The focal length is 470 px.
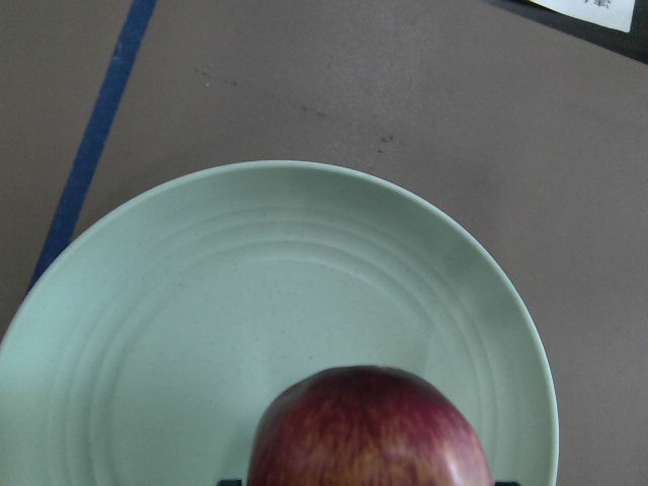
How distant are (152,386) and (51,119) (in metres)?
0.127

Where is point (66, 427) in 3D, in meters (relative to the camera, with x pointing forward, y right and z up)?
(0.193, -0.107, -0.077)

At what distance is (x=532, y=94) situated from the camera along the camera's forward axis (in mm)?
233

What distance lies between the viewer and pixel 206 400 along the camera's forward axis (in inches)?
8.11

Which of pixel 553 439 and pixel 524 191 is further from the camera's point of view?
pixel 524 191

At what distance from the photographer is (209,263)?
205 mm

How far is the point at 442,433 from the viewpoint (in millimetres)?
154

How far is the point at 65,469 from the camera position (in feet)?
0.631

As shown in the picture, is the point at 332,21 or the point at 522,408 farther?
the point at 332,21

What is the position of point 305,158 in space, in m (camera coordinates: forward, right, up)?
(0.221, -0.009, 0.039)

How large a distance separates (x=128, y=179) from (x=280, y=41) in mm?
96

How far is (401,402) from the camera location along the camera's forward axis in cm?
15.4

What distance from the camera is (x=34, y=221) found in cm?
20.8

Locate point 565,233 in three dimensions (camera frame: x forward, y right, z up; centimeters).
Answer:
(23.3, 11.9, 0.4)

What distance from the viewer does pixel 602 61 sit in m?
0.237

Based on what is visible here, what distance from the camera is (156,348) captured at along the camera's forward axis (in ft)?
0.667

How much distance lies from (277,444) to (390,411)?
0.037 m

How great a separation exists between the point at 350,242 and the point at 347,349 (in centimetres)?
4.9

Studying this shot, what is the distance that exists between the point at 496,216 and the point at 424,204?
0.179 feet

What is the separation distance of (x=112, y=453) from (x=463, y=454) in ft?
0.475

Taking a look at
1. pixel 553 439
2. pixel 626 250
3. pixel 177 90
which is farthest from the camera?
pixel 626 250

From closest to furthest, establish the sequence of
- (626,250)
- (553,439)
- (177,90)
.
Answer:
(553,439), (177,90), (626,250)
